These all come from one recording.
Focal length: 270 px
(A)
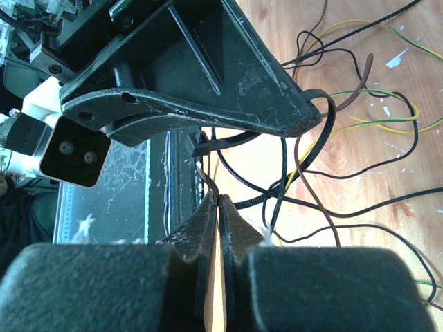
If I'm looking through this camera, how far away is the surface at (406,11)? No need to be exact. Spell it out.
twenty-two centimetres
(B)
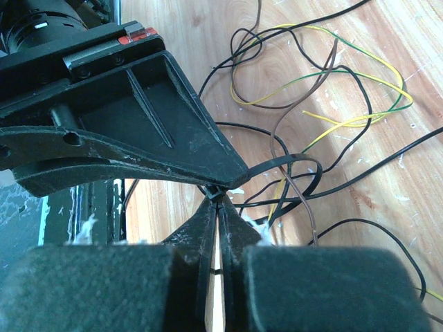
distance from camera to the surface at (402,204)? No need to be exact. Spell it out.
seventeen centimetres
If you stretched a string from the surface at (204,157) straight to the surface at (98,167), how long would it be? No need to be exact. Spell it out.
six centimetres
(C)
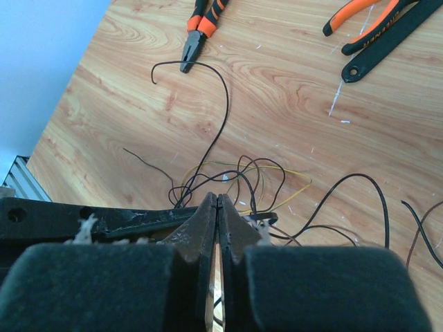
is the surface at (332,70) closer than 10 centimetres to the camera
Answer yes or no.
no
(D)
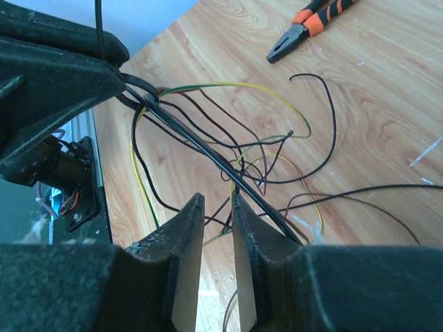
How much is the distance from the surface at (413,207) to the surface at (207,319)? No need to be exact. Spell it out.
twenty-two centimetres
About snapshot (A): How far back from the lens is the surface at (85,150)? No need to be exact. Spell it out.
eighteen centimetres
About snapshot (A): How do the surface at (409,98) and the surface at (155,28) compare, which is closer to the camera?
the surface at (155,28)
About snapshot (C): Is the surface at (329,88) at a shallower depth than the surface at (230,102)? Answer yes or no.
yes
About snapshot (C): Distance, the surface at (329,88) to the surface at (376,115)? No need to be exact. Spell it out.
six centimetres
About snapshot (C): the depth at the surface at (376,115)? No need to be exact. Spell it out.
twenty-nine centimetres
